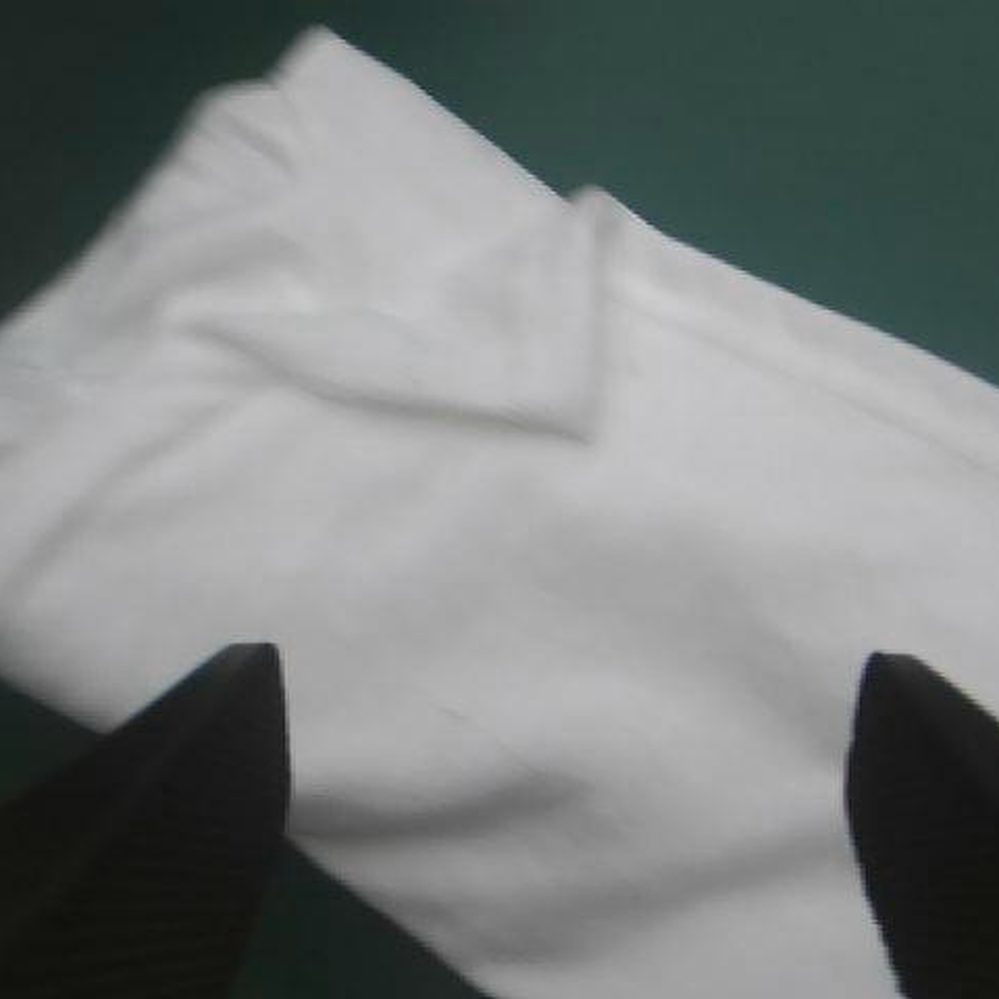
Q1. distance gripper fingertips→the cloth seen at [573, 508]? Reply in plain English.
A1. roughly 14.2 centimeters

